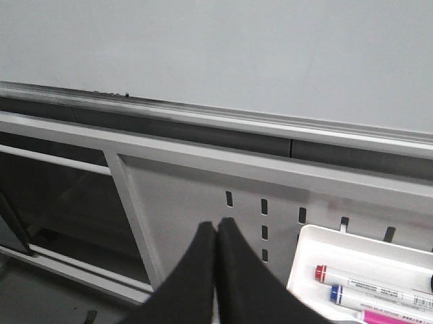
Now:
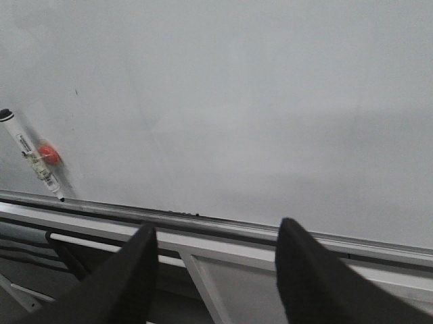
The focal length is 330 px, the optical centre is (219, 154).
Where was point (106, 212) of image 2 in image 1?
[20, 96]
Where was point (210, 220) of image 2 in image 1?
[141, 102]
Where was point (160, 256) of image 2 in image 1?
[82, 163]
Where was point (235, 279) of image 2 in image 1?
[165, 189]
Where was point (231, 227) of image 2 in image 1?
[165, 110]
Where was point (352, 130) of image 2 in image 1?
out of view
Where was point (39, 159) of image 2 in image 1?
out of view
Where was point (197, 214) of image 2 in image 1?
[126, 95]
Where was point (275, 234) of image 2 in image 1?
[213, 117]
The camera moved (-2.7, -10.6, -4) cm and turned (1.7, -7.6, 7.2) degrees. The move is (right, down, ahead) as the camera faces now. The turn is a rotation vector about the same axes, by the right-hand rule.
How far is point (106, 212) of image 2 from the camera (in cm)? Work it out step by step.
Match in image 1: (20, 96)
Lens distortion: small
With the camera's turn undone = (20, 96) rotated by (-1.7, 7.6, -7.2) degrees = (72, 131)
Disparity in y = 131 - 212 = -81 px
Pixels from centre = 131 - 154 = -23 px
Depth = (focal length * move down - pixels from centre * move ahead) / disparity = (330 * (-10.6) - (-23) * (-4)) / (-81) = (-3498 - 92) / (-81) = -3590 / (-81) = 44.3 cm
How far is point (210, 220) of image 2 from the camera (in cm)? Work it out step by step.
Match in image 1: (141, 102)
Lens distortion: small
With the camera's turn undone = (141, 102) rotated by (-1.7, 7.6, -7.2) degrees = (181, 120)
Disparity in y = 120 - 220 = -100 px
Pixels from centre = 120 - 154 = -34 px
Depth = (focal length * move down - pixels from centre * move ahead) / disparity = (330 * (-10.6) - (-34) * (-4)) / (-100) = (-3498 - 136) / (-100) = -3634 / (-100) = 36.3 cm
